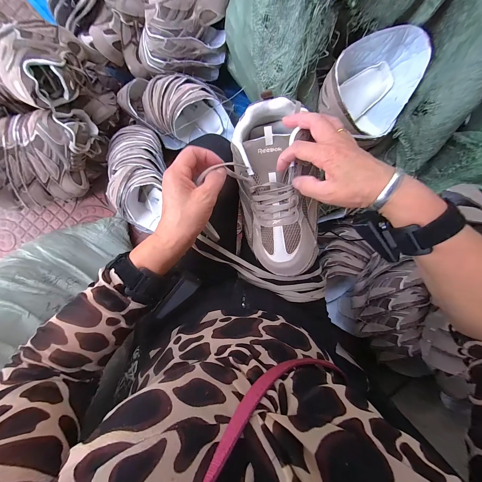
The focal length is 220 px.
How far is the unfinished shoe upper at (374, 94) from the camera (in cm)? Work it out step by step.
Edges: (418, 26), (353, 137)
Physical span ≈ 28.7 cm
Span in pixels = √((418 − 353)² + (137 − 26)²) = 129 px
Distance = focal length × physical span / span in pixels = 220 × 28.7 / 129 = 48.9 cm
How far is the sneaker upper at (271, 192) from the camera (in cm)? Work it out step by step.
Edges: (265, 100), (293, 276)
Physical span ≈ 27.2 cm
Span in pixels = √((293 − 265)² + (276 − 100)²) = 178 px
Distance = focal length × physical span / span in pixels = 220 × 27.2 / 178 = 33.6 cm
